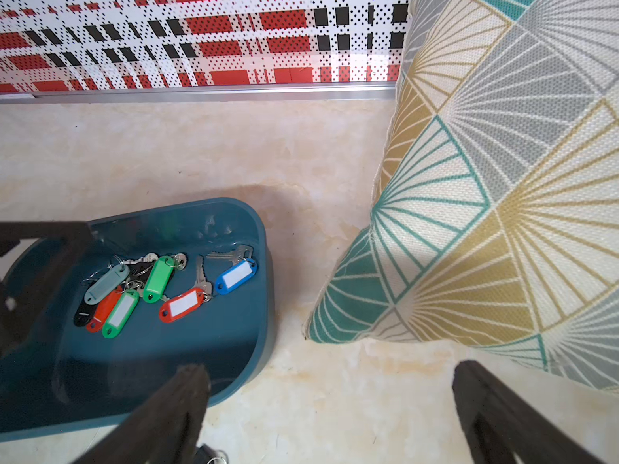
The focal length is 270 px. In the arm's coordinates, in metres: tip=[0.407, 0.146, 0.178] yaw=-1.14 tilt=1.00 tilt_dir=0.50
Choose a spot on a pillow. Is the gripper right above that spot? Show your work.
Pillow: at (529, 248)
Where the gripper would land: (347, 394)
Error right in the image ≈ 0.103 m
Error up in the image ≈ 0.062 m
Image right, in the arm's axes = (cos(yaw), sin(yaw)) = (cos(-1.14), sin(-1.14)) = (0.418, -0.909)
Image up, in the arm's axes = (-sin(yaw), cos(yaw)) = (0.909, 0.418)
Move = error right · image right + error up · image up = 0.103 · (0.418, -0.909) + 0.062 · (0.909, 0.418) = (0.099, -0.068) m
Goal = tip + move = (0.407, 0.146) + (0.099, -0.068) = (0.506, 0.078) m
Distance to move = √(0.099² + (-0.068)²) = 0.120 m
Lined up (within 0.02 m)? 0.120 ≥ 0.02, so no
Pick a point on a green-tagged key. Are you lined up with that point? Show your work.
Green-tagged key: at (160, 274)
Where the gripper would land: (347, 394)
Error right in the image ≈ -0.202 m
Error up in the image ≈ 0.107 m
Image right, in the arm's axes = (cos(yaw), sin(yaw)) = (cos(-1.14), sin(-1.14)) = (0.418, -0.909)
Image up, in the arm's axes = (-sin(yaw), cos(yaw)) = (0.909, 0.418)
Move = error right · image right + error up · image up = -0.202 · (0.418, -0.909) + 0.107 · (0.909, 0.418) = (0.013, 0.228) m
Goal = tip + move = (0.407, 0.146) + (0.013, 0.228) = (0.420, 0.374) m
Distance to move = √(0.013² + 0.228²) = 0.228 m
Lined up (within 0.02 m)? 0.228 ≥ 0.02, so no
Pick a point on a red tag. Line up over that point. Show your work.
Red tag: at (184, 303)
Where the gripper would land: (347, 394)
Error right in the image ≈ -0.169 m
Error up in the image ≈ 0.076 m
Image right, in the arm's axes = (cos(yaw), sin(yaw)) = (cos(-1.14), sin(-1.14)) = (0.418, -0.909)
Image up, in the arm's axes = (-sin(yaw), cos(yaw)) = (0.909, 0.418)
Move = error right · image right + error up · image up = -0.169 · (0.418, -0.909) + 0.076 · (0.909, 0.418) = (-0.002, 0.185) m
Goal = tip + move = (0.407, 0.146) + (-0.002, 0.185) = (0.405, 0.331) m
Distance to move = √((-0.002)² + 0.185²) = 0.185 m
Lined up to begin with (within 0.02 m)? 0.185 ≥ 0.02, so no
